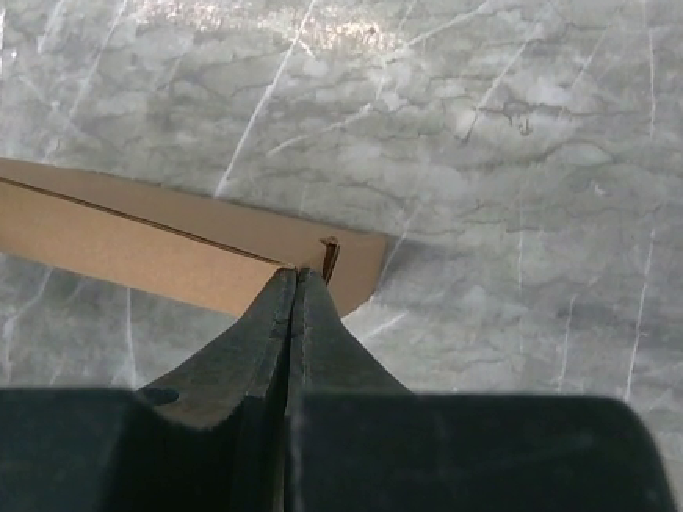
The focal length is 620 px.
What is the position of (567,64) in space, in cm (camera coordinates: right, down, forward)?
(7.8, -6.6, 21.1)

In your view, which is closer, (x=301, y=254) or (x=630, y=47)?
(x=301, y=254)

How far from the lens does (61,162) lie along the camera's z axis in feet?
0.896

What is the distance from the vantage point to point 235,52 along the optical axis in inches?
9.50

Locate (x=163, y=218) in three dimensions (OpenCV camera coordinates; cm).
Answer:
(-4.9, -1.0, 16.8)

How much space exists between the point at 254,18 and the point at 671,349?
0.645 ft

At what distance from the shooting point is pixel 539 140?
21.9 cm

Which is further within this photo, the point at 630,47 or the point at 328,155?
the point at 328,155

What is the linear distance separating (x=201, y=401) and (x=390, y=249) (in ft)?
0.559

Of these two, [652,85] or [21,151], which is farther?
[21,151]

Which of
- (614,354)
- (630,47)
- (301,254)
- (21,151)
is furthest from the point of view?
(21,151)

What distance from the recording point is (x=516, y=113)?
219mm

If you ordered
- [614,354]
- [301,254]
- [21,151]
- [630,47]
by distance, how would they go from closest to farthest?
[301,254], [630,47], [614,354], [21,151]

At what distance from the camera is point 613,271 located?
0.221m

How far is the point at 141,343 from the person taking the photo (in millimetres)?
279

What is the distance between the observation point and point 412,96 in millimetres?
227

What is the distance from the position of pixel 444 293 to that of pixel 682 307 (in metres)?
0.081

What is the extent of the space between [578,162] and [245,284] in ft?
0.421

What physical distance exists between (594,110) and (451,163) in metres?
0.052

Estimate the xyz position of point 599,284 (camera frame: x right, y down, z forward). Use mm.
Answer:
(91, 10, 223)

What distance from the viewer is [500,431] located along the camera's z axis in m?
0.034

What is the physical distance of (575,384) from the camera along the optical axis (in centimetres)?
23.2

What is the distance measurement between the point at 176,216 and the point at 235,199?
8.3 centimetres
